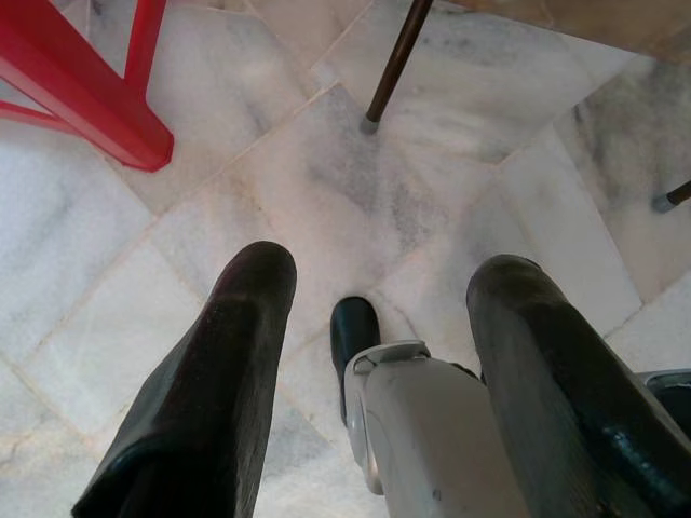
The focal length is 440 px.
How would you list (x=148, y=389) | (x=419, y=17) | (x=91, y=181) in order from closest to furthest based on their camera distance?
(x=148, y=389) < (x=419, y=17) < (x=91, y=181)

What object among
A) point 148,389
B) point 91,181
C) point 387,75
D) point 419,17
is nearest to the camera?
point 148,389

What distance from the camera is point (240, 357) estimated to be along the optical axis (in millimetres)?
63

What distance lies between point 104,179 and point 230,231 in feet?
0.64

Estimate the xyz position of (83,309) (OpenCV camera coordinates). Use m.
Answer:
(-0.376, 0.073, 0.628)

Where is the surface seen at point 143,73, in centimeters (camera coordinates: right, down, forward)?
(-25.0, -22.7, 53.8)

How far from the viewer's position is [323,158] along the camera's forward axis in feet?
2.13

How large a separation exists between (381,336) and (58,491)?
509 mm

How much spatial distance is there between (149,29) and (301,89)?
8.34 inches

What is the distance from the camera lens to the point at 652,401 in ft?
0.20

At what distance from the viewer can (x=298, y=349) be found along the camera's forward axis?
64.1 cm

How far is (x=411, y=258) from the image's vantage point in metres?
0.65

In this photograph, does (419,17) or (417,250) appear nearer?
(419,17)

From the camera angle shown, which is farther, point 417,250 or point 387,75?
point 417,250

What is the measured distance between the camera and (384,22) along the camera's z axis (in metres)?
0.66

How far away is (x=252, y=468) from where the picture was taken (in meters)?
0.07

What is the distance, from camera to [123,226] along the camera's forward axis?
633mm

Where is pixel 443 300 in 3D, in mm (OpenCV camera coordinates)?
(145, 63, 654)

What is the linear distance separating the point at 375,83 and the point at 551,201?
32.3 cm

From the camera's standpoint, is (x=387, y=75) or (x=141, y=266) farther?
(x=141, y=266)

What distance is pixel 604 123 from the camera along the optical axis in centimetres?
67.9

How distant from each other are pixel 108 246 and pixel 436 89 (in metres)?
0.54

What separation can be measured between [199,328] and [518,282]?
61mm
